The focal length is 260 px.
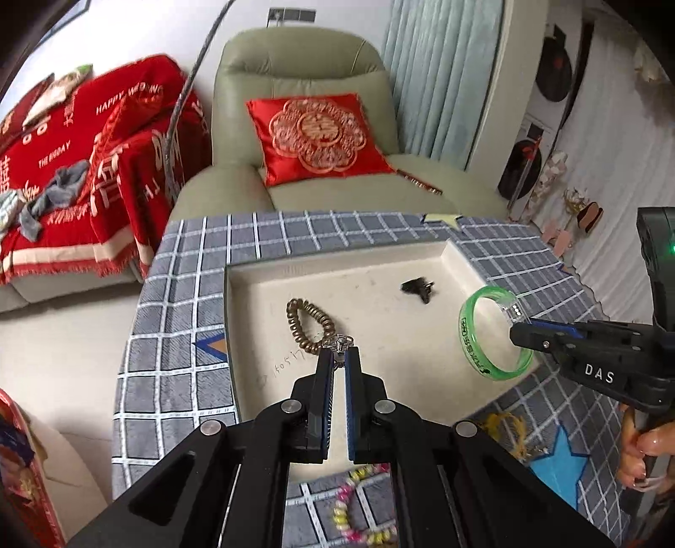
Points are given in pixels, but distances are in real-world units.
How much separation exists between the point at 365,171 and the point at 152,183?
0.642 metres

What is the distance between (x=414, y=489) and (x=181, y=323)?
0.869 feet

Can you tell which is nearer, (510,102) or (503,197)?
(510,102)

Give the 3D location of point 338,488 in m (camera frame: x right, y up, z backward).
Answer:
(-0.001, -0.152, -0.155)

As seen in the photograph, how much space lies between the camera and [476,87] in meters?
0.671

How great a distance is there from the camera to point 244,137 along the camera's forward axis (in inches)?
29.84

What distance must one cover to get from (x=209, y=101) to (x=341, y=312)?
1.406m

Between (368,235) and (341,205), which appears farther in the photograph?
(341,205)

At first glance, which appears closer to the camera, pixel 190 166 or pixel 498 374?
pixel 498 374

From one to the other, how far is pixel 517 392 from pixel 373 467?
180 mm

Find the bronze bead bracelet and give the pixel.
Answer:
[303,325]

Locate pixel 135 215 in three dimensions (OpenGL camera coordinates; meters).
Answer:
(-0.566, 0.201, -0.532)

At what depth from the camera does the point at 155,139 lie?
574 millimetres

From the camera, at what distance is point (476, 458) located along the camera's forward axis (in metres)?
0.052

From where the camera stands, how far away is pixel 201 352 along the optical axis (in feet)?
0.718

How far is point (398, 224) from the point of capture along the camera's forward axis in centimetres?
40.8

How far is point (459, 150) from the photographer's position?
0.886m

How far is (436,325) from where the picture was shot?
0.271 m
